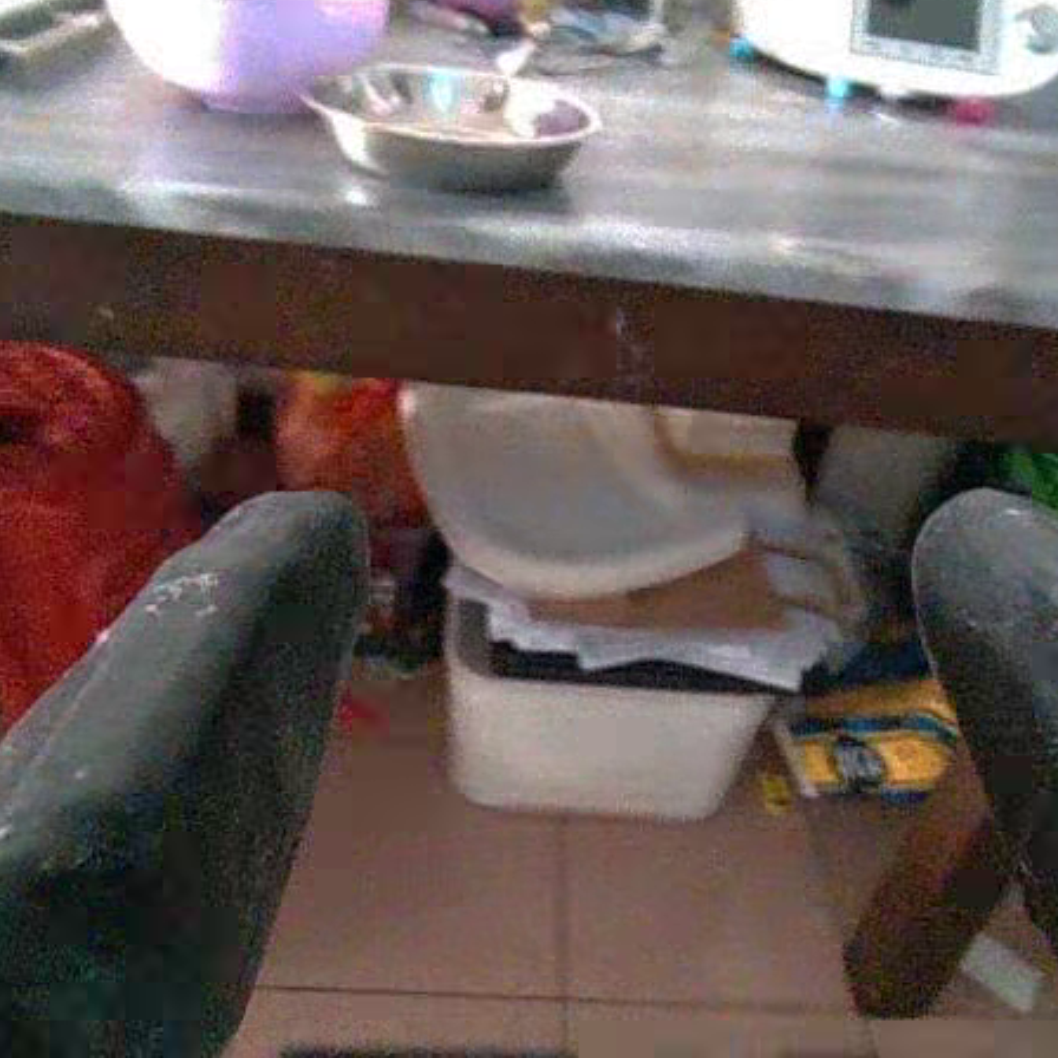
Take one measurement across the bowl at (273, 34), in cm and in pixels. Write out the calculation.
True span ≈ 12.0 cm
Opposite edges: (113, 13), (375, 48)
Apparent span = √((375 - 113)² + (48 - 13)²) = 264 px
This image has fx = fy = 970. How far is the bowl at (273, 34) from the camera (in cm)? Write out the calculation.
Distance from the camera = focal length × true span / apparent span = 970 × 12.0 / 264 = 44.1 cm
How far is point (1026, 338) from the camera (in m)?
0.433
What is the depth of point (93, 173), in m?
0.377
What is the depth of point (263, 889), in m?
0.073
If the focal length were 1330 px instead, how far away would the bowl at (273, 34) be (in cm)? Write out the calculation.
Distance from the camera = focal length × true span / apparent span = 1330 × 12.0 / 264 = 60.5 cm
